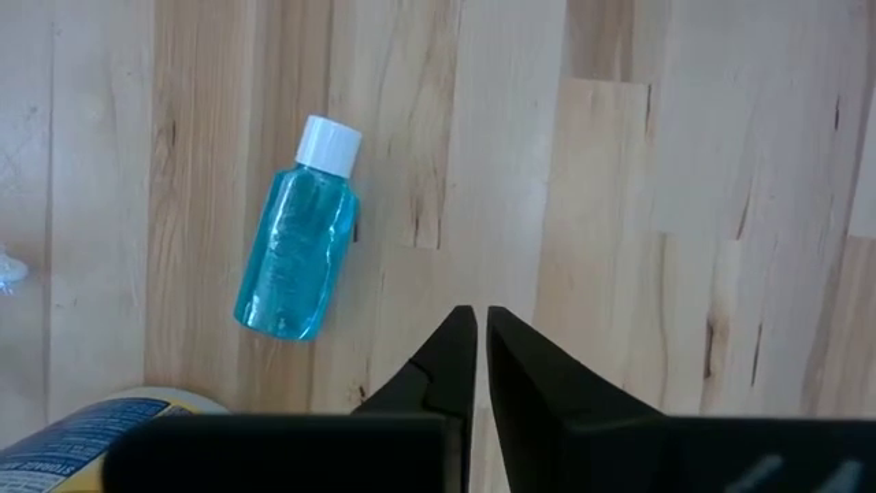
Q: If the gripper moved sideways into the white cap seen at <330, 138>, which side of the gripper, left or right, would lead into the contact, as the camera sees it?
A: left
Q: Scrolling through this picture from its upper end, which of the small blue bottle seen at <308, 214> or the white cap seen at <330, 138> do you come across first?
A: the white cap
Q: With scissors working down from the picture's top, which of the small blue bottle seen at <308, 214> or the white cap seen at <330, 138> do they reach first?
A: the white cap
